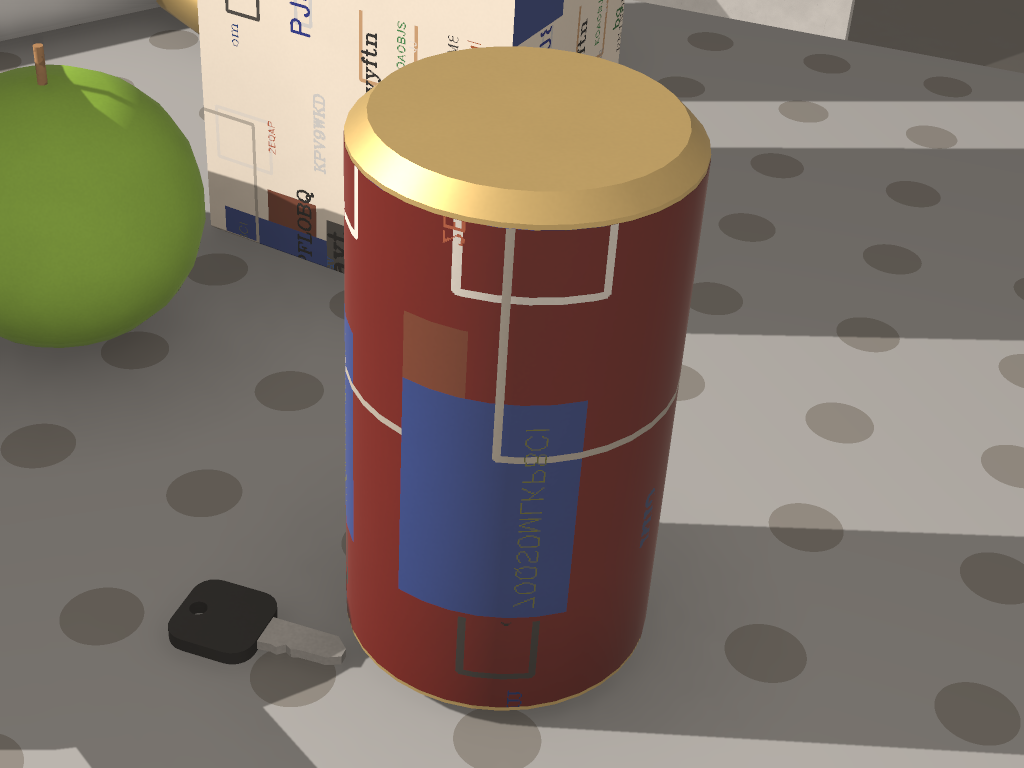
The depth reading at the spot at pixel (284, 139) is 45.3 cm.
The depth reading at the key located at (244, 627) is 34.3 cm.
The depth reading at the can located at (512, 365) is 27.7 cm.
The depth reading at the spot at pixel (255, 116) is 45.4 cm.
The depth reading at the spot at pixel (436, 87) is 29.2 cm.
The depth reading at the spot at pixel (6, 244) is 38.6 cm.
